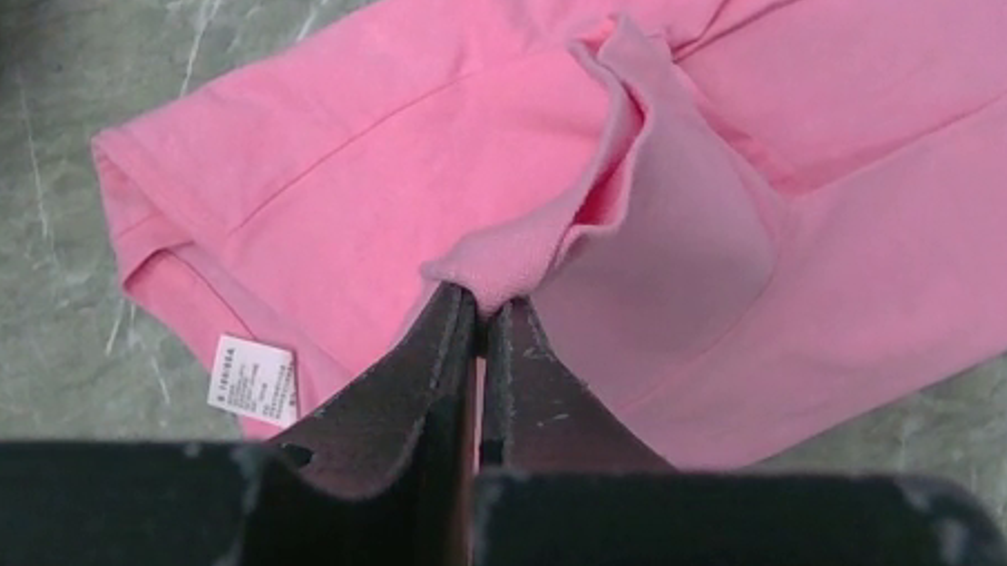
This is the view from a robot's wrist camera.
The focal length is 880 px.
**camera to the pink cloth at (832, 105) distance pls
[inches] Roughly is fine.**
I'd estimate 15 in.

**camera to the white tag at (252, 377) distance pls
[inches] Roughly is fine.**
I'd estimate 14 in.

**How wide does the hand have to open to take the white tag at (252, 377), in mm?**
Maybe 39 mm.

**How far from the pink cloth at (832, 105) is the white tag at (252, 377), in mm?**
The distance is about 272 mm.

